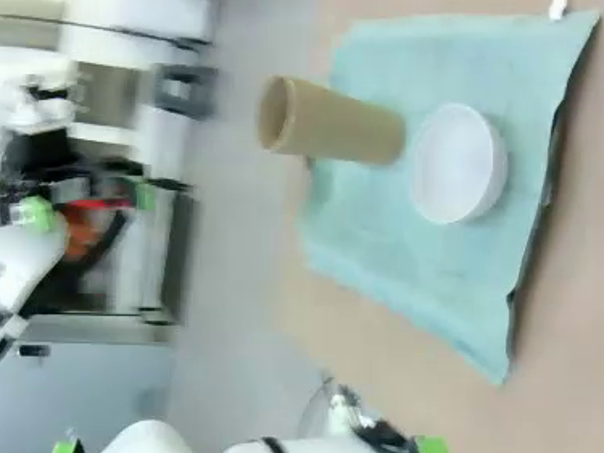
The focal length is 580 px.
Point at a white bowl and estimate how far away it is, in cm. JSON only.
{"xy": [459, 171], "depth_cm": 53.0}
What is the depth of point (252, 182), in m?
3.035
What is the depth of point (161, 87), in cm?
369.8
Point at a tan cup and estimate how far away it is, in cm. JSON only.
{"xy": [308, 120], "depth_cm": 58.7}
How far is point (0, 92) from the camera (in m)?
0.509
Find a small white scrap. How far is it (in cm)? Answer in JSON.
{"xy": [559, 2], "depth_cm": 42.3}
